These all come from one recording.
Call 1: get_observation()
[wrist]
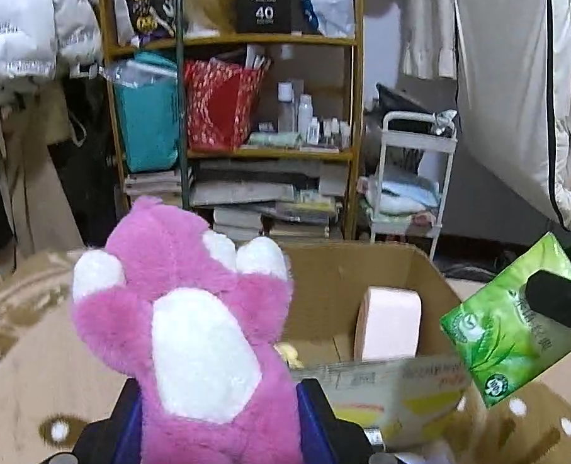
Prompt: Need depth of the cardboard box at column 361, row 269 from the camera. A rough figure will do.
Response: 36 centimeters

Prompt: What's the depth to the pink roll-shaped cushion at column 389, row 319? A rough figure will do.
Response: 33 centimeters

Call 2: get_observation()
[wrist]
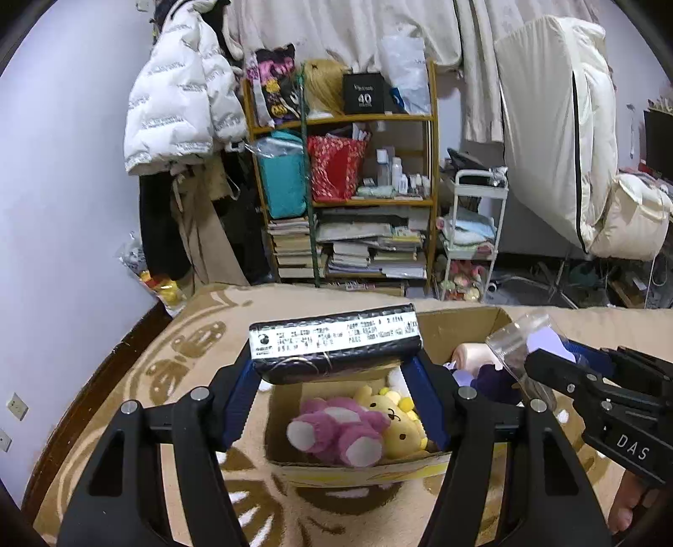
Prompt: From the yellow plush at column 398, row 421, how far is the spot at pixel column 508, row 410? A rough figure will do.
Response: 18 centimeters

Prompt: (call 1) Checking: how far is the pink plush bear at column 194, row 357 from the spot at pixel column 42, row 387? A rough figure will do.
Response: 29 centimeters

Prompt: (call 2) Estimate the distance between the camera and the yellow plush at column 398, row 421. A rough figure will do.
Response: 22 centimeters

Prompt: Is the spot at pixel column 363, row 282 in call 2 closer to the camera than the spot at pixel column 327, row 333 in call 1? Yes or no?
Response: No

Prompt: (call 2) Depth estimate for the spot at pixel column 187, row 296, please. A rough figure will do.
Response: 102 centimeters

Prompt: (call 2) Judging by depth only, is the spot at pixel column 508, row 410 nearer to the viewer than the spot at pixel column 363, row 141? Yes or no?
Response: Yes

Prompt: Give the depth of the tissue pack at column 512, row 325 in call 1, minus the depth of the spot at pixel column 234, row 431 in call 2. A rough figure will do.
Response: 9 centimeters

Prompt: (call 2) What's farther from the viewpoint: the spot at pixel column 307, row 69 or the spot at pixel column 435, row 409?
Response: The spot at pixel column 307, row 69

